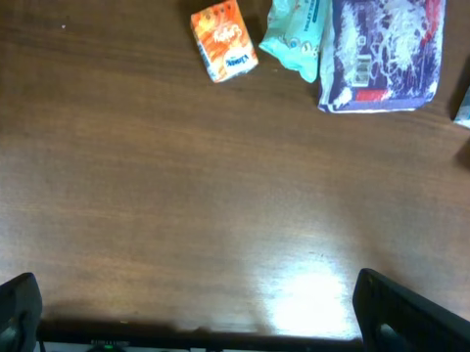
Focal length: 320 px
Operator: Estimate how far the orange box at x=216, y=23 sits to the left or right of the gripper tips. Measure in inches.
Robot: Right by 0.7 inches
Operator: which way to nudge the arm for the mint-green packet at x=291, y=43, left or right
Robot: Right
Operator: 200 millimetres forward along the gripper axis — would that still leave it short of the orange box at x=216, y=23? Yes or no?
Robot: Yes
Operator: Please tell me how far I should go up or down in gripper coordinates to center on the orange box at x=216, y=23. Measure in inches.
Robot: Up by 2.7 inches
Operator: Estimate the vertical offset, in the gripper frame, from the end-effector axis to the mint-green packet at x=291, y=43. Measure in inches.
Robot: Up by 2.0 inches
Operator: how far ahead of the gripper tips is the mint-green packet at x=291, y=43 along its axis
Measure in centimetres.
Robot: About 29.7 centimetres
